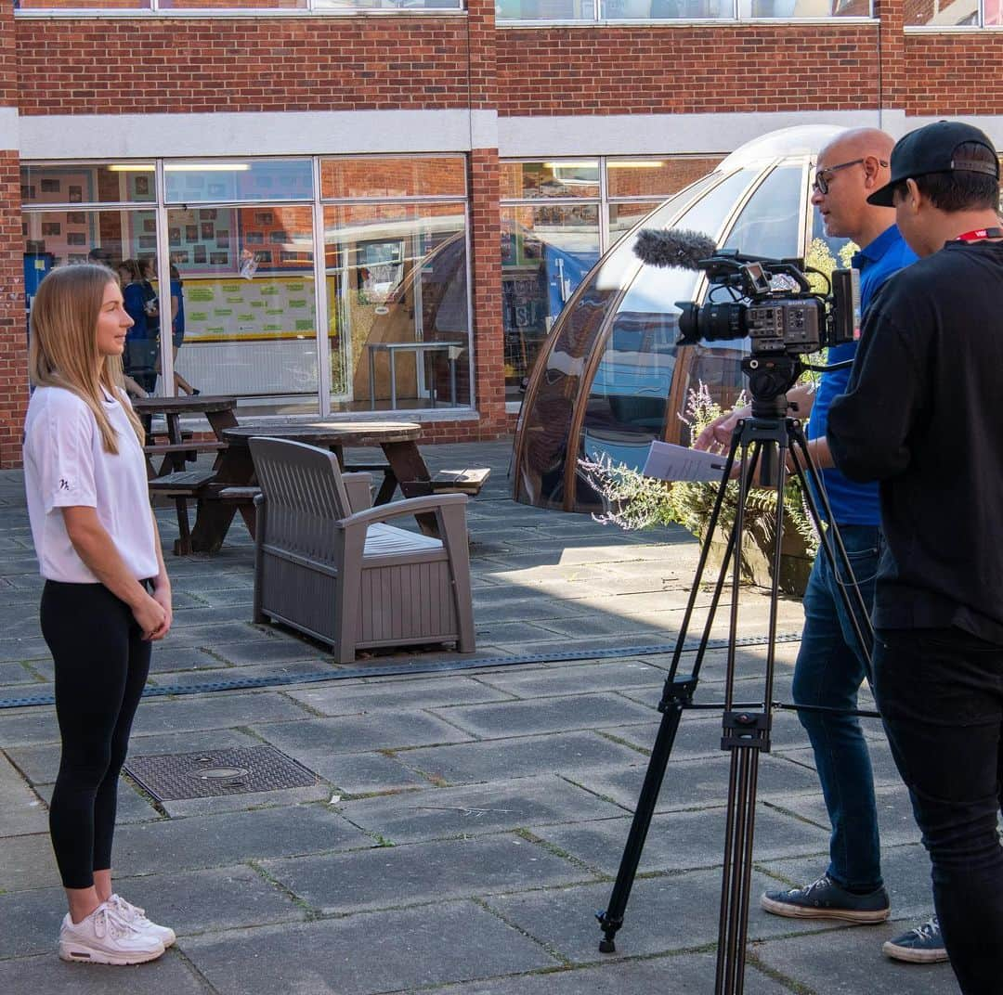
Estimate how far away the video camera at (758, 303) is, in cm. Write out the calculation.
Opposite edges: (680, 305), (857, 325)
Physical size ≈ 37.9 cm
Size in pixels = sqrt((857 - 680)^2 + (325 - 305)^2) = 178 px
Focal length ≈ 1620 px
Depth = focal length * physical size / size in pixels = 1620 * 37.9 / 178 = 344.9 cm
